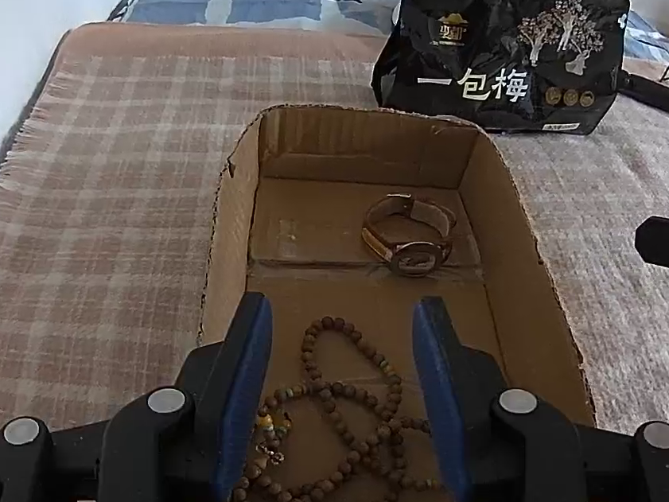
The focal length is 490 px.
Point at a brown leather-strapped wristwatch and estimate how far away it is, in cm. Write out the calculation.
Pixel: (409, 258)
Opposite edges: (364, 221), (451, 249)
Size in the image = √((451 − 364)² + (249 − 221)²) = 91 px
True size ≈ 6.1 cm
Distance = focal length × true size / size in the image = 490 × 6.1 / 91 = 32.8 cm
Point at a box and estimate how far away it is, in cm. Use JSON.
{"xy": [303, 175], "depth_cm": 36.1}
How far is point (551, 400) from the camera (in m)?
0.216
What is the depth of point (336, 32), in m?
0.565
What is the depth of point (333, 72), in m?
0.492
